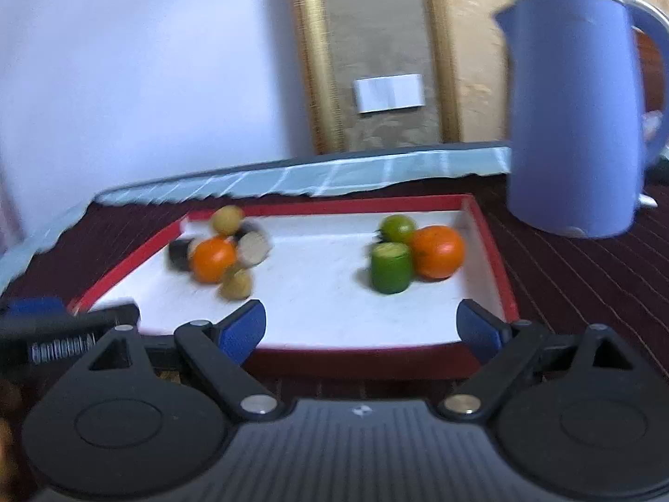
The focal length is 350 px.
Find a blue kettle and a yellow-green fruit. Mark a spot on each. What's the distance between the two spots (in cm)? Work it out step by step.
Blue kettle: at (582, 154), depth ≈ 25.7 cm
Yellow-green fruit: at (226, 221), depth ≈ 29.8 cm
Difference across the image ≈ 32.1 cm
Depth difference = 29.8 - 25.7 = 4.1 cm
Straight-line distance = √(difference across the image² + depth difference²) = √(32.1² + 4.1²) = 32.4 cm
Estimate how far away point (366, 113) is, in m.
0.901
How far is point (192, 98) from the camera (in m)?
0.896
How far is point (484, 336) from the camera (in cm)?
9.8
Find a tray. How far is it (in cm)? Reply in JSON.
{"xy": [329, 327], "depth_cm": 22.3}
